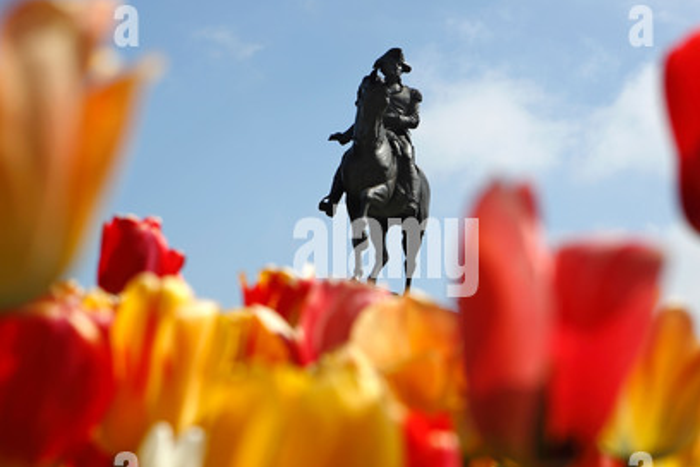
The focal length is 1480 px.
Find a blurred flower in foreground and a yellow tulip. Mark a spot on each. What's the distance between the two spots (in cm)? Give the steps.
Blurred flower in foreground: at (549, 328), depth ≈ 38.0 cm
Yellow tulip: at (304, 440), depth ≈ 39.2 cm
Difference across the image ≈ 7.0 cm
Depth difference = 39.2 - 38.0 = 1.2 cm
Total distance = √(difference across the image² + depth difference²) = √(7.0² + 1.2²) = 7.1 cm
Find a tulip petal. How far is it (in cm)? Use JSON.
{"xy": [597, 330], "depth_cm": 38.0}
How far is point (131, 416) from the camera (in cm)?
48.4
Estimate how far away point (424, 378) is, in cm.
47.6
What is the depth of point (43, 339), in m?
0.469
